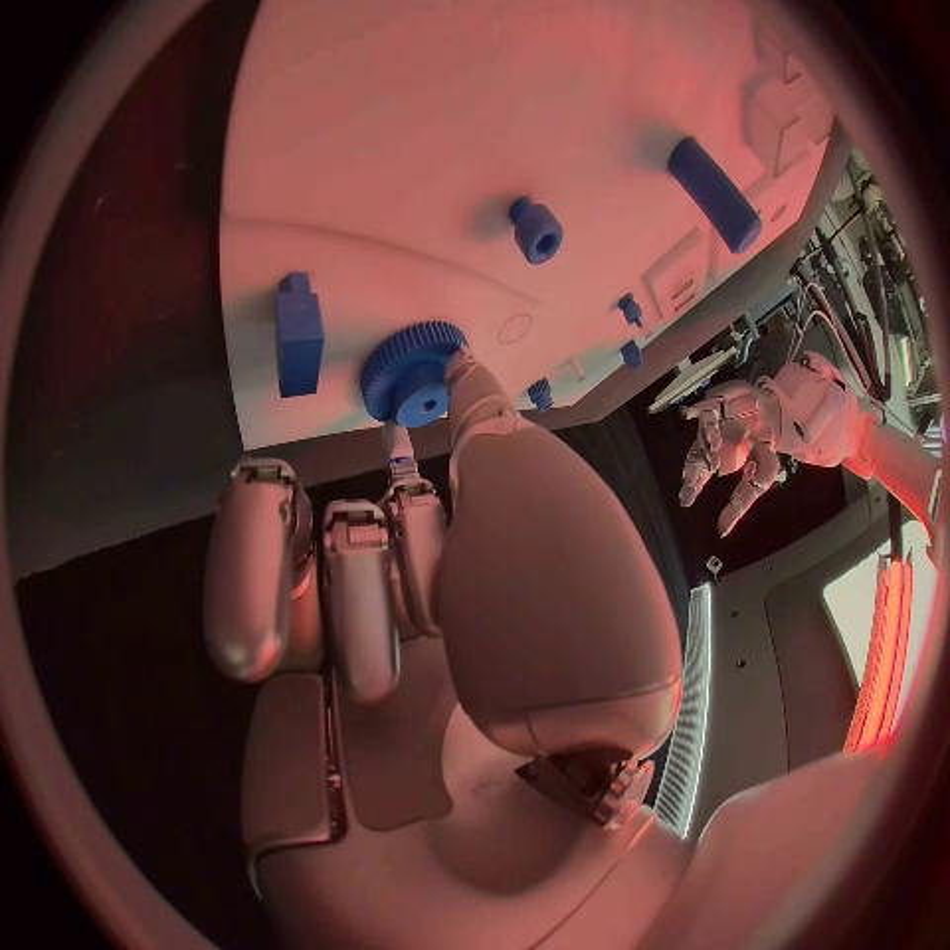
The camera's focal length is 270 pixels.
Question: Were the blue cylinder located at (x=539, y=236) swapped with the blue block located at (x=301, y=337), would the blue cylinder located at (x=539, y=236) move toward the left side of the frame? Answer in JSON.
Answer: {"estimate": "yes"}

Question: When the blue block located at (x=301, y=337) is spotted before the blue cylinder located at (x=539, y=236) during a straight side-to-side glance across the photo, toward which side, right or left, is the glance moving? Answer in JSON.
Answer: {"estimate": "right"}

